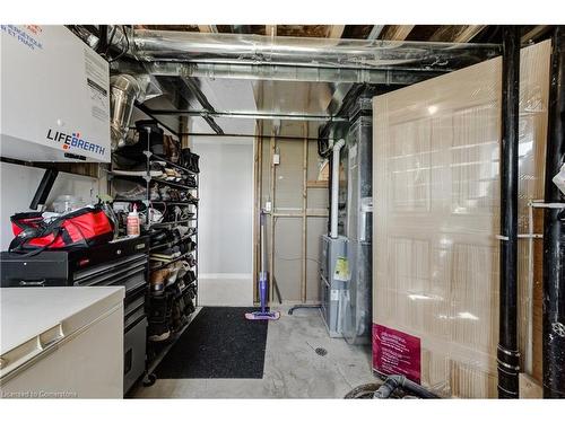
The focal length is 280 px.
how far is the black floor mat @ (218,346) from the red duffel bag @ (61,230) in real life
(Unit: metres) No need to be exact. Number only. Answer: 1.4
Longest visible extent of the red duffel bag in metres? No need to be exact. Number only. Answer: 0.4
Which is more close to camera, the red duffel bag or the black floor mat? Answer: red duffel bag
